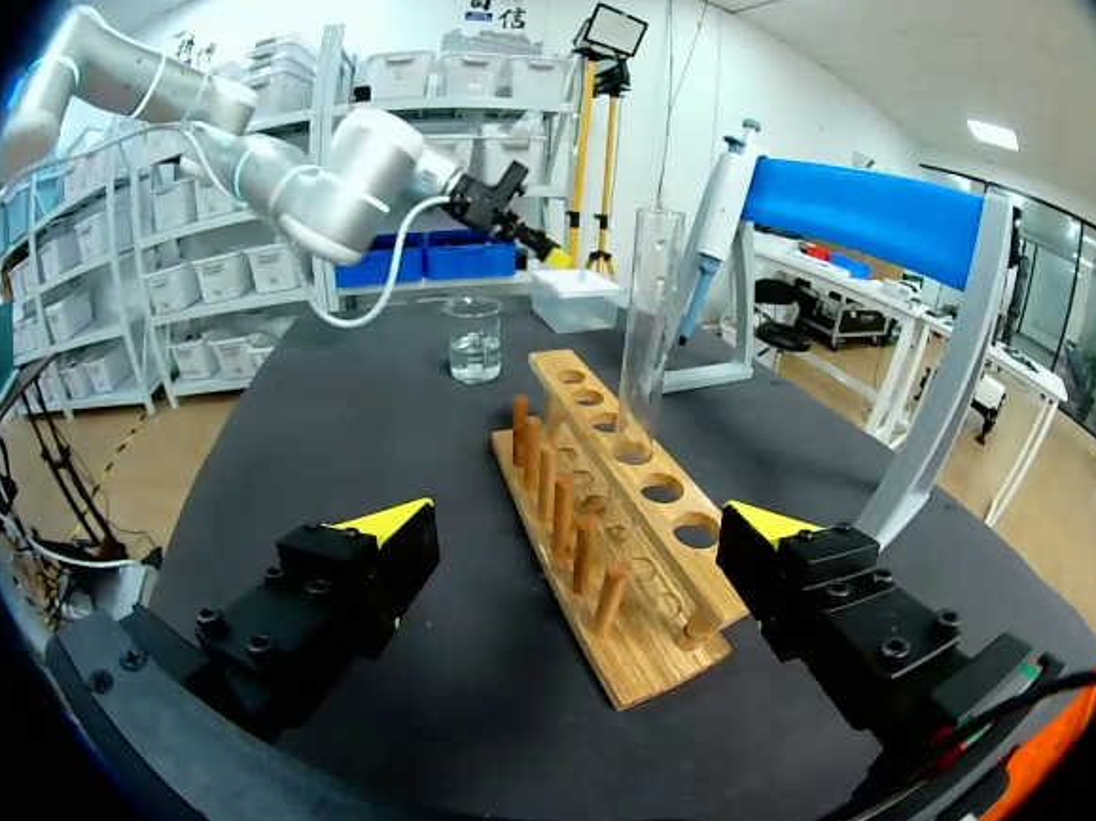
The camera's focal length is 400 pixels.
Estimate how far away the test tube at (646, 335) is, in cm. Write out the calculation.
Actual size: about 2.2 cm
Endpoints: (625, 333), (672, 338)
Apparent size = sqrt((672 - 625)^2 + (338 - 333)^2) = 47 px
Depth = focal length * actual size / apparent size = 400 * 2.2 / 47 = 18.7 cm
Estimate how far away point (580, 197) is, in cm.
169.5
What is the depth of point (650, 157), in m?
2.365
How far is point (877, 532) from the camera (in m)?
0.189
